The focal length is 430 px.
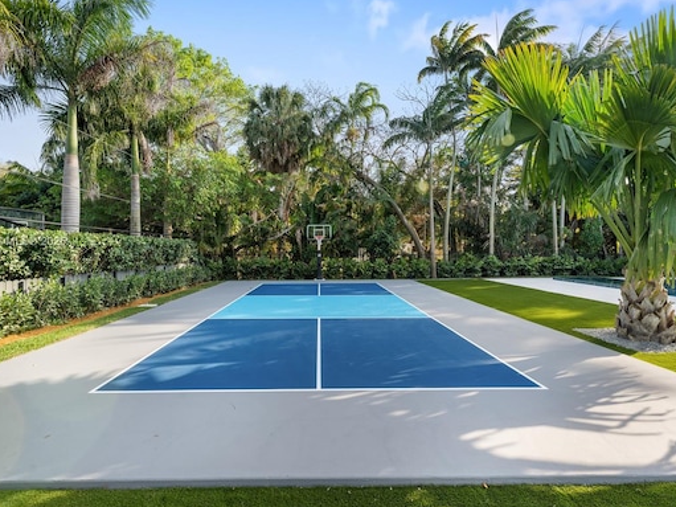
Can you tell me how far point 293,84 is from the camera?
2236 centimetres

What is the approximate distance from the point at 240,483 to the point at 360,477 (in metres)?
0.83

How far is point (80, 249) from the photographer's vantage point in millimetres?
10349

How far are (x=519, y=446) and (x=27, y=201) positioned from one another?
30.2 meters

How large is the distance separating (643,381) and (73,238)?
37.2 ft

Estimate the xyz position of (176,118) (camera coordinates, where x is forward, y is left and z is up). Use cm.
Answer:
(1691, 658, 550)

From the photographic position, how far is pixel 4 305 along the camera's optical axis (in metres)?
7.38

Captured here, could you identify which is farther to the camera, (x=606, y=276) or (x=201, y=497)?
(x=606, y=276)

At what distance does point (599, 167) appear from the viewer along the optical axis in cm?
644

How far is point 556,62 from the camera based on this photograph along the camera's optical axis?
6.62 meters

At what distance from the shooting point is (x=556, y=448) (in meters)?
3.48

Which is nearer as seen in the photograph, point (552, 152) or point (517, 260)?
point (552, 152)

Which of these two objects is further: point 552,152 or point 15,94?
point 15,94

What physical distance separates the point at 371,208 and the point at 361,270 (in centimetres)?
370

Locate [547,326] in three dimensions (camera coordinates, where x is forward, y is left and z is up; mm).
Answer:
(8859, -4211, -1458)

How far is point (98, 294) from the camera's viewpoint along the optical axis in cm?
1060

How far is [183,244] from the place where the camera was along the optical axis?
1834cm

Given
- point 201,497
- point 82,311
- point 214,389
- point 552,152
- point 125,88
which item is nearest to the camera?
point 201,497

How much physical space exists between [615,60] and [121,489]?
24.7 ft

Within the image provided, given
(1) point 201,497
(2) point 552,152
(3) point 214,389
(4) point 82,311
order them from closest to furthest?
1. (1) point 201,497
2. (3) point 214,389
3. (2) point 552,152
4. (4) point 82,311

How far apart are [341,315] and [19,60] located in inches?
387

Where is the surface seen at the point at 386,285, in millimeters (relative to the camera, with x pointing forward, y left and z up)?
(18779, -2108, -1361)

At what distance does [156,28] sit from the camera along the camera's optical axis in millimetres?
25446
